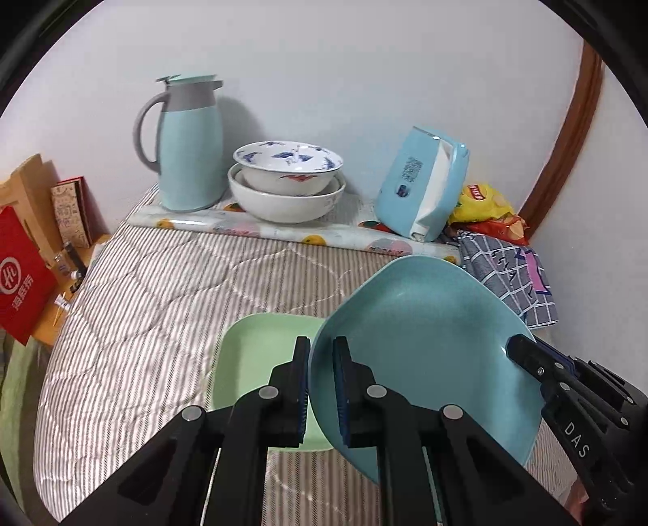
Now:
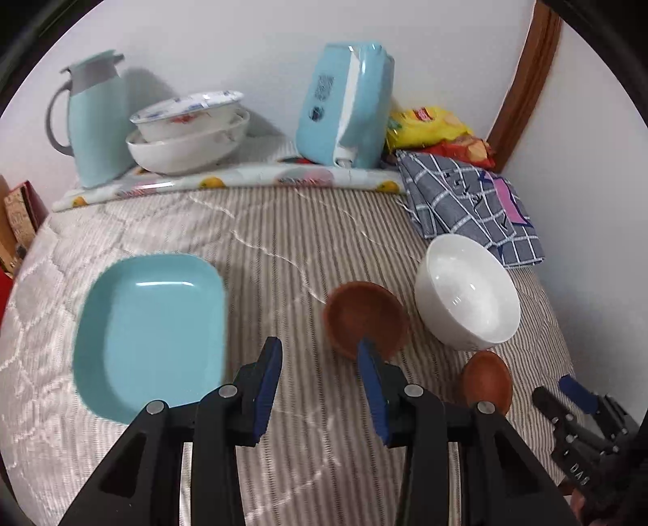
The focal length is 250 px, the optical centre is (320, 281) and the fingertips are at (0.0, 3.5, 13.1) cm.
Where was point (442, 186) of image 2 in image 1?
[490, 266]
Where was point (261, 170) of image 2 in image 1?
[354, 235]
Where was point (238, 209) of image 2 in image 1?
[340, 270]
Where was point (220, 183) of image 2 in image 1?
[322, 242]
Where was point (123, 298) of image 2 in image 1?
[253, 349]
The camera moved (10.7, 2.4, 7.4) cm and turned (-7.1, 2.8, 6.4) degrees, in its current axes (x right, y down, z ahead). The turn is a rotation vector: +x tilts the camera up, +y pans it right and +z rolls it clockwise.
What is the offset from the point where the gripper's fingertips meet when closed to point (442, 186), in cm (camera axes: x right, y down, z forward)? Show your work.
Match in image 1: (490, 266)
Lens distortion: too large to triangulate
Depth by eye ≈ 27.6 cm
Right of the camera ≈ 15.7 cm
Down from the camera ≈ -12.2 cm
Offset = (right, down, depth) − fingertips = (15.7, -12.2, 27.6) − (0.0, 3.5, 13.1) = (15.7, -15.7, 14.5) cm
Between the fingers? no
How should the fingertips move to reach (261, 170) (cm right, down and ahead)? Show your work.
Match in image 1: (354, 235)
Lens distortion: too large to triangulate
Depth by eye ≈ 30.0 cm
Right of the camera ≈ -7.8 cm
Down from the camera ≈ -14.7 cm
Offset = (right, down, depth) − fingertips = (-7.8, -14.7, 30.0) − (0.0, 3.5, 13.1) = (-7.8, -18.2, 16.9) cm
Between the fingers? no
